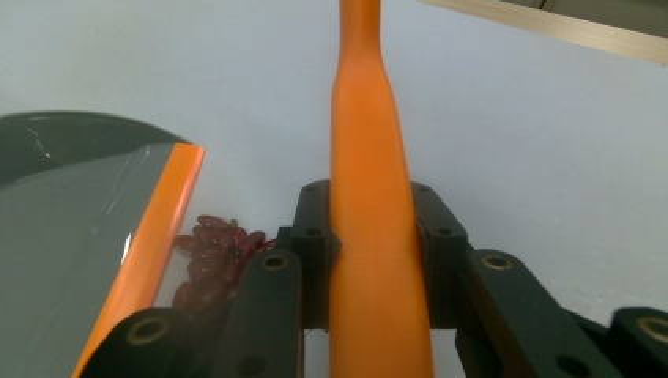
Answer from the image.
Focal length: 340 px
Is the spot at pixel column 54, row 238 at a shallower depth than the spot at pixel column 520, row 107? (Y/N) Y
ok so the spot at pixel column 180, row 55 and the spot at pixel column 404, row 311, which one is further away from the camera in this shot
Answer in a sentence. In this photo, of the spot at pixel column 180, row 55 and the spot at pixel column 404, row 311, the more distant one is the spot at pixel column 180, row 55.
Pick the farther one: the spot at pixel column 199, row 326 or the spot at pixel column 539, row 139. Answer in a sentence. Ranking the spot at pixel column 199, row 326 and the spot at pixel column 539, row 139 by depth, the farther comes out as the spot at pixel column 539, row 139.
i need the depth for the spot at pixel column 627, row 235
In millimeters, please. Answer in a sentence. The range from the camera to the spot at pixel column 627, row 235 is 172 millimeters.
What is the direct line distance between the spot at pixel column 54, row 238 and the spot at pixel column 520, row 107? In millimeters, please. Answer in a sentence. The 3D distance between the spot at pixel column 54, row 238 and the spot at pixel column 520, row 107 comes to 289 millimeters.
